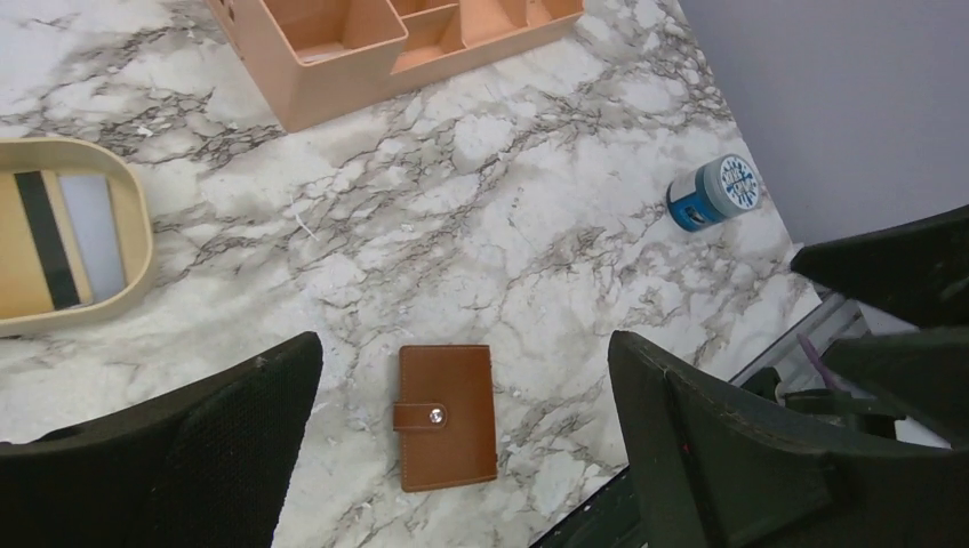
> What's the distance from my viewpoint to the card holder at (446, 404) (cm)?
37.1
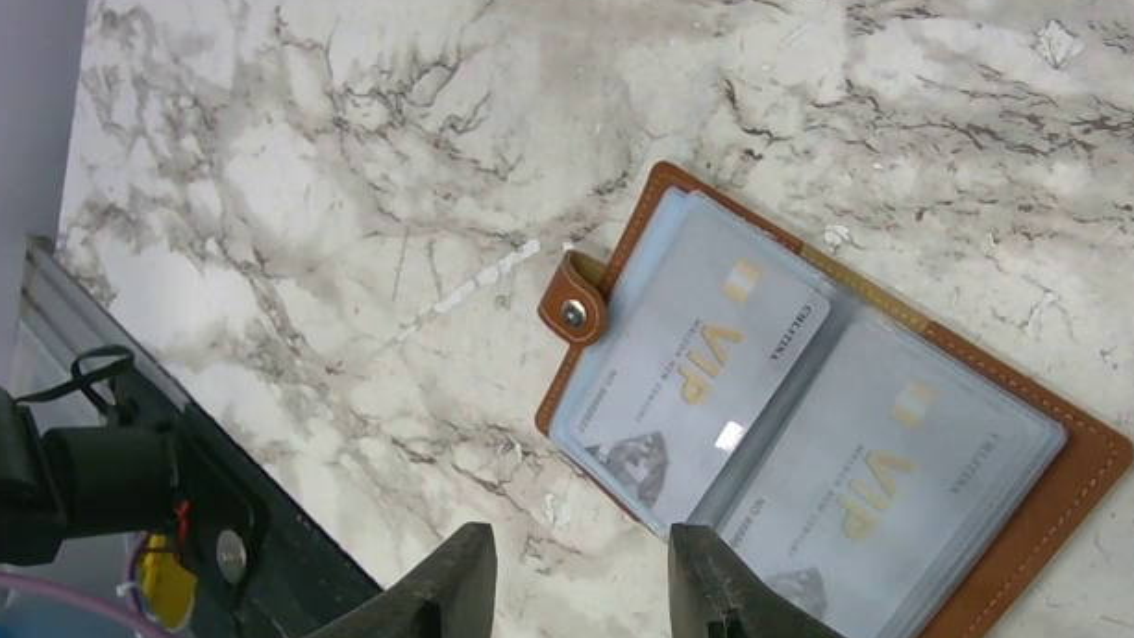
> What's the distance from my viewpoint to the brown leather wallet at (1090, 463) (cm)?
18.9
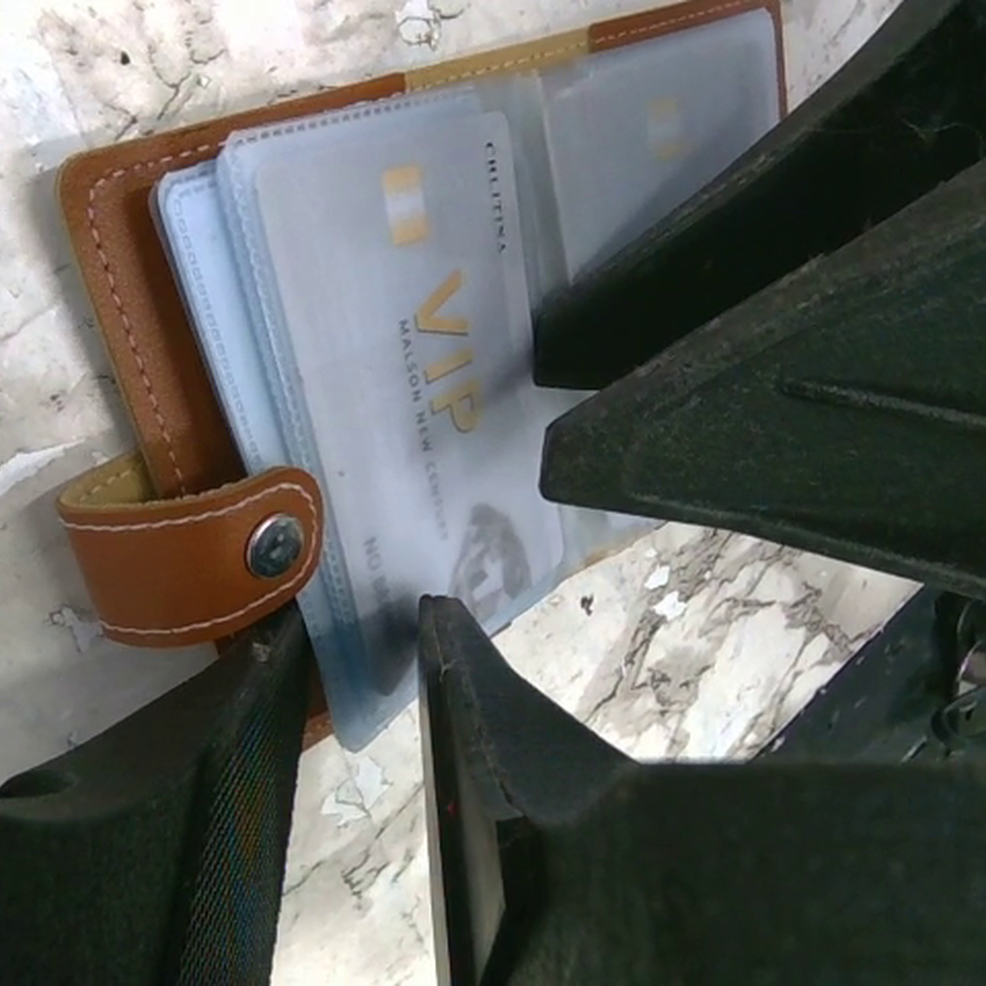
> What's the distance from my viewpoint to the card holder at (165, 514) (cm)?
11.6
